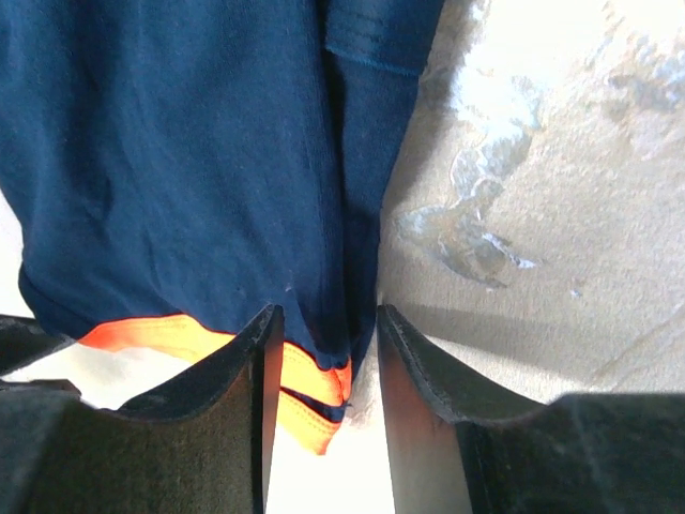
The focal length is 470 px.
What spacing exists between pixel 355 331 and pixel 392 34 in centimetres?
8.6

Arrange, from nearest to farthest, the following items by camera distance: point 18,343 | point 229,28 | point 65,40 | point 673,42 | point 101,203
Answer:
1. point 673,42
2. point 229,28
3. point 65,40
4. point 101,203
5. point 18,343

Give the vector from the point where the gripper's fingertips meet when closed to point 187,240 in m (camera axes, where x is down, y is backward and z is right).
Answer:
(-0.023, -0.013, -0.050)

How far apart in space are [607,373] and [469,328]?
1.46 inches

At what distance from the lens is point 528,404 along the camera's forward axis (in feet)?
0.243

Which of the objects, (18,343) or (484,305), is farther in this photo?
(18,343)

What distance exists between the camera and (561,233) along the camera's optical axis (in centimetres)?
10.9

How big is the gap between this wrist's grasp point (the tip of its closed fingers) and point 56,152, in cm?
10.3

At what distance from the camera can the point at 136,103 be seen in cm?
13.6

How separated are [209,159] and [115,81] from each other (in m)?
0.038

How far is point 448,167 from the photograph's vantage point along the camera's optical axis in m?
0.114

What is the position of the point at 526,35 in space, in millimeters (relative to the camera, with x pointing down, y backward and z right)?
(-44, -92, 36)

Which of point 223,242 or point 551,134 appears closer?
point 551,134

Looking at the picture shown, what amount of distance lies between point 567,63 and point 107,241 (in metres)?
0.165

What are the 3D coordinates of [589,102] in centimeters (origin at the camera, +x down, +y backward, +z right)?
(-3.1, -9.3, 4.9)

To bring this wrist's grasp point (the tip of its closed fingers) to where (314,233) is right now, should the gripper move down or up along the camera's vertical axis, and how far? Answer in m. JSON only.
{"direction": "up", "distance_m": 0.024}

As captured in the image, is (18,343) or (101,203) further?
(18,343)

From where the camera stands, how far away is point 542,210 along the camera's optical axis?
0.109m

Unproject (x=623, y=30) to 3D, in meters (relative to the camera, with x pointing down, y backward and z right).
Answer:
(-0.041, -0.084, 0.051)

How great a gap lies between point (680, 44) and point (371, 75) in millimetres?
55

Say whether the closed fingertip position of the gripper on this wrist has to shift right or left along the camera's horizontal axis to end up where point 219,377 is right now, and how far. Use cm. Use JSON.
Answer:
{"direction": "left", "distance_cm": 1.9}

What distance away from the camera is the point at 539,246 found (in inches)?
4.47

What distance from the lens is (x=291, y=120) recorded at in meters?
0.112

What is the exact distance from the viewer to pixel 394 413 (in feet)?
0.347

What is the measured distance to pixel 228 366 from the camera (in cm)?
9.1

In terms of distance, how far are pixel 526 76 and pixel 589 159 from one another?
0.86 inches

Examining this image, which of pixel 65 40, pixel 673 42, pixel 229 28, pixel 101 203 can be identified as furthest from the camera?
pixel 101 203
